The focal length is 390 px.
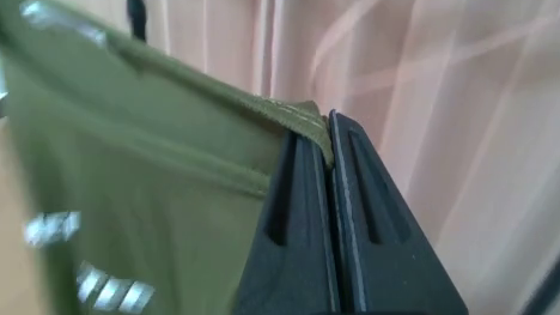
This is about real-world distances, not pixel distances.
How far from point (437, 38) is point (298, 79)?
29.0cm

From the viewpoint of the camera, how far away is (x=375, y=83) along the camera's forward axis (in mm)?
758

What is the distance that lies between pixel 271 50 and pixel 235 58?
0.103 metres

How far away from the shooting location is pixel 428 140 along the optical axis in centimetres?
77.9

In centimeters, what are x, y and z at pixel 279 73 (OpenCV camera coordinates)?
(0.0, -18.0, 84.0)

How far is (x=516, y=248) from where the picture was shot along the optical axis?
2.657 feet

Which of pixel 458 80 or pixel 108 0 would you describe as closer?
pixel 458 80

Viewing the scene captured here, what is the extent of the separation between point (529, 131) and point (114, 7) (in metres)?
0.986

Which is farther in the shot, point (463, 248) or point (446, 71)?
point (463, 248)

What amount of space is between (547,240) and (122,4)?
3.612 feet

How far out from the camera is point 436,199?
83.5 centimetres

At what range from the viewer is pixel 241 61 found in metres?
0.898

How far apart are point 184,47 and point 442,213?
0.715 m

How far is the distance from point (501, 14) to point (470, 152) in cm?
26.1

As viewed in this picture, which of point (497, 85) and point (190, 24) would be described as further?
point (190, 24)

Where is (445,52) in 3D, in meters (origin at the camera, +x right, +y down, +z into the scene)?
(0.297, -0.188, 0.680)

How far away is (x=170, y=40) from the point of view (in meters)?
0.989

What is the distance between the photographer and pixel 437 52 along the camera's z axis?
0.687 meters

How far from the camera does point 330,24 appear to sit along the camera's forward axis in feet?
2.486

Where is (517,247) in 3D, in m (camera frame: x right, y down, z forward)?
(0.500, 0.189, 0.806)

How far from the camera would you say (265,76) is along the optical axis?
88.5cm

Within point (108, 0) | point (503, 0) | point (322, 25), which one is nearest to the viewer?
point (503, 0)

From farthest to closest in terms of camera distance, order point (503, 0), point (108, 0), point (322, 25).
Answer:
point (108, 0) → point (322, 25) → point (503, 0)
